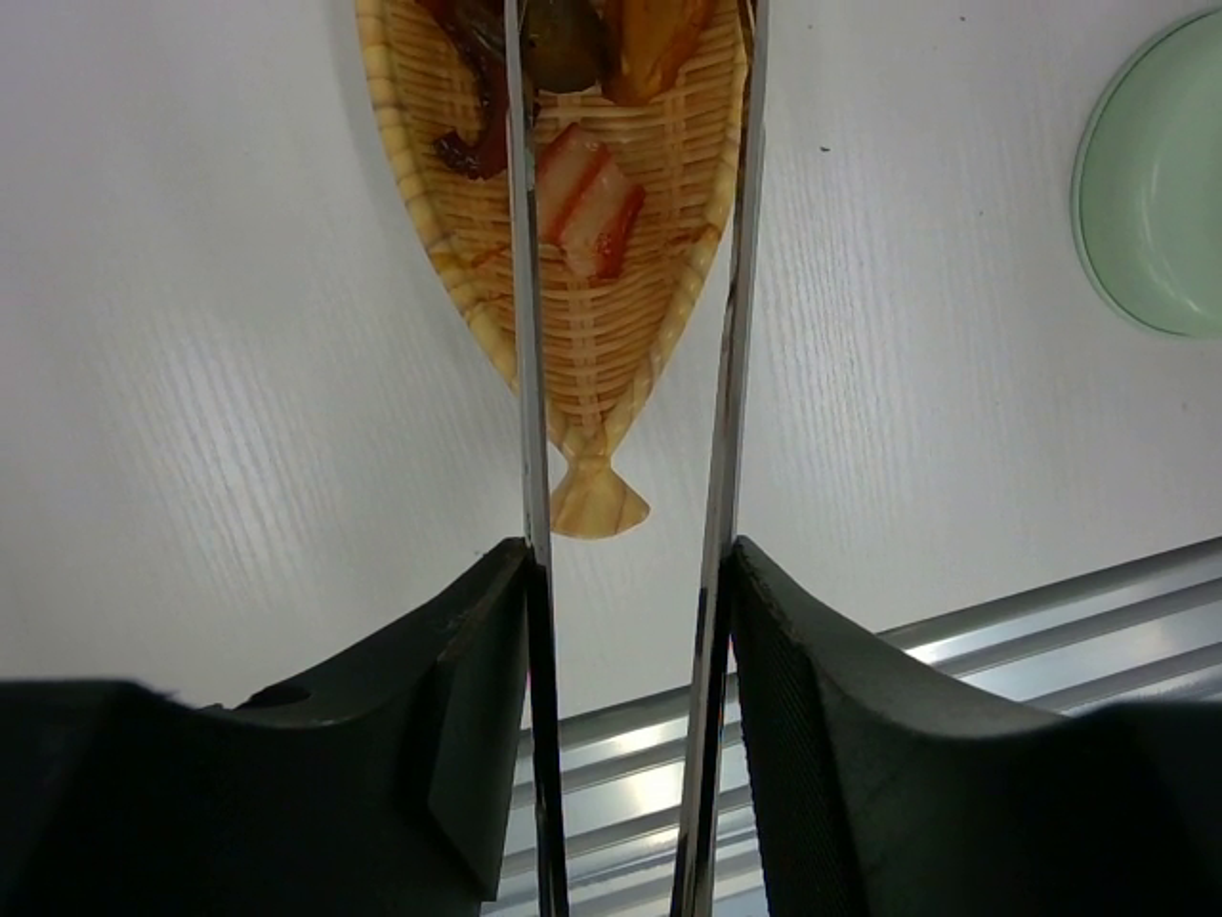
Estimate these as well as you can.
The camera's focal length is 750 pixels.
Input: How wide must the gripper open to fit around the food located at (587, 201)? Answer in cm. Format: JSON
Output: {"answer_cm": 3.6}
Input: Give me the depth of the food located at (587, 201). Answer in cm. Format: JSON
Output: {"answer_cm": 21.8}
Input: I'd like to know the distance between the woven tray located at (608, 333) and the food located at (587, 201). Answer in cm. Format: JSON
Output: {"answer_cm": 3.9}
